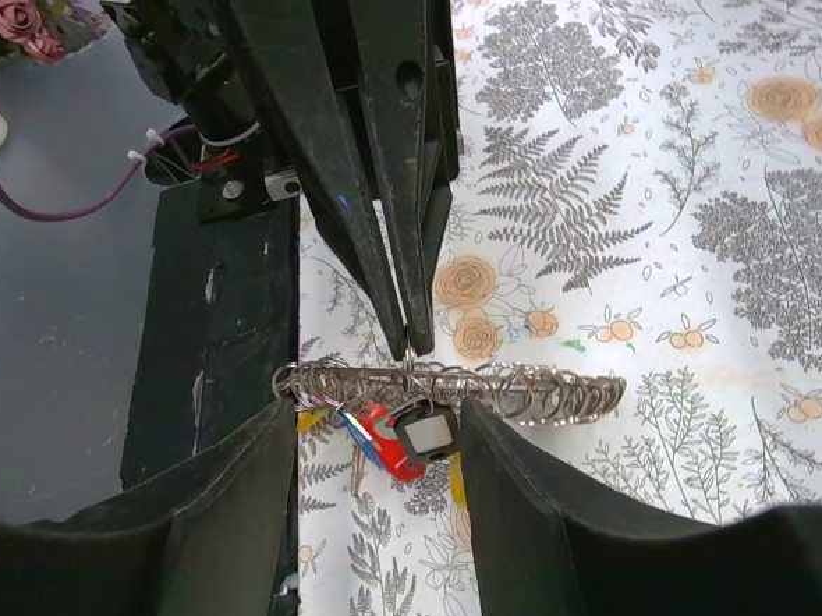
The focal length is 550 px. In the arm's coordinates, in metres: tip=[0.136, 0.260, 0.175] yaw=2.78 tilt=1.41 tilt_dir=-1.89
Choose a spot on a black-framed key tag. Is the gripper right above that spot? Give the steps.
Black-framed key tag: at (425, 425)
Going straight down, the gripper lands at: (413, 463)
Error right in the image ~ 0.007 m
Error up in the image ~ 0.009 m
Image right, in the arm's axes = (cos(yaw), sin(yaw)) = (cos(2.78), sin(2.78)) = (-0.935, 0.354)
Image up, in the arm's axes = (-sin(yaw), cos(yaw)) = (-0.354, -0.935)
Move = error right * image right + error up * image up = 0.007 * (-0.935, 0.354) + 0.009 * (-0.354, -0.935) = (-0.010, -0.006) m
New position = tip + move = (0.136, 0.260) + (-0.010, -0.006) = (0.126, 0.254) m
Distance to move = sqrt((-0.010)**2 + (-0.006)**2) = 0.012 m
Lined up (within 0.02 m)? 0.012 < 0.02, so yes
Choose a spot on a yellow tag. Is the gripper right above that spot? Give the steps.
Yellow tag: at (307, 421)
Going straight down, the gripper lands at: (413, 463)
Error right in the image ~ -0.088 m
Error up in the image ~ 0.067 m
Image right, in the arm's axes = (cos(yaw), sin(yaw)) = (cos(2.78), sin(2.78)) = (-0.935, 0.354)
Image up, in the arm's axes = (-sin(yaw), cos(yaw)) = (-0.354, -0.935)
Move = error right * image right + error up * image up = -0.088 * (-0.935, 0.354) + 0.067 * (-0.354, -0.935) = (0.059, -0.094) m
New position = tip + move = (0.136, 0.260) + (0.059, -0.094) = (0.195, 0.166) m
Distance to move = sqrt(0.059**2 + (-0.094)**2) = 0.111 m
Lined up (within 0.02 m)? 0.111 >= 0.02, so no
